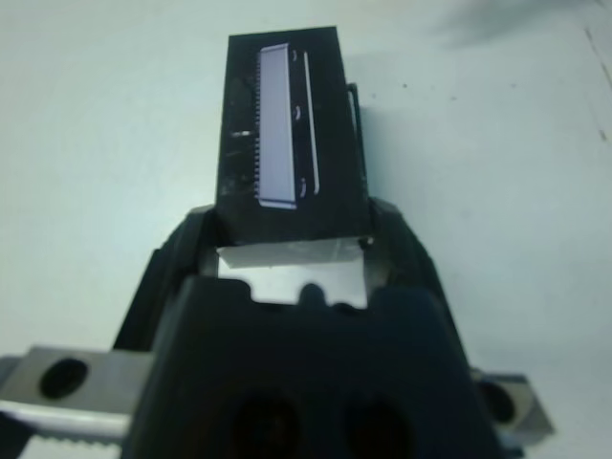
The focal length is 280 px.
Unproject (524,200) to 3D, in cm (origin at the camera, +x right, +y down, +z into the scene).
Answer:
(13.4, -1.8, 16.1)

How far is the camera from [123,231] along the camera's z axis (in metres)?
0.217

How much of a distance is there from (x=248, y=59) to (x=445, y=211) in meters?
0.137

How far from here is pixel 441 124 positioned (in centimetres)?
18.0

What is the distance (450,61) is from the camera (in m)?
0.188

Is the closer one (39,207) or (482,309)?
(482,309)

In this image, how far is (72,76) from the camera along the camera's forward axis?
26.5cm

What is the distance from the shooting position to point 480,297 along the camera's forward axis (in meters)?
0.156

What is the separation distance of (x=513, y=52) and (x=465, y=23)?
0.038m

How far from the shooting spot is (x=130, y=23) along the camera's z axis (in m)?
0.265

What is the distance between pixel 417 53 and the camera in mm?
195

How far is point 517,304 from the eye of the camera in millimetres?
151

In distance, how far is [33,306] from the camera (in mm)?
220

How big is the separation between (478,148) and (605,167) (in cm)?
6.9

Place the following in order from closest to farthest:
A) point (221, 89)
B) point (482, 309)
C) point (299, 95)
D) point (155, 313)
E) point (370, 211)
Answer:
point (155, 313) < point (370, 211) < point (299, 95) < point (482, 309) < point (221, 89)

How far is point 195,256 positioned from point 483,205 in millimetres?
166

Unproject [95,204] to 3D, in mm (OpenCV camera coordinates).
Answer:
(-159, -22, 228)

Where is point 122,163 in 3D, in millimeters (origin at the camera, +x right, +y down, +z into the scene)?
(-138, -55, 231)

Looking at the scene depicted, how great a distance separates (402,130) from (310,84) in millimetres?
89

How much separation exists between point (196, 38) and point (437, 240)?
0.253 m

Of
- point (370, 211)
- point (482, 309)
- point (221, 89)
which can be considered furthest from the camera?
point (221, 89)

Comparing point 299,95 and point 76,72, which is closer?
point 299,95

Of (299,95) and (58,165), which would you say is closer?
(299,95)
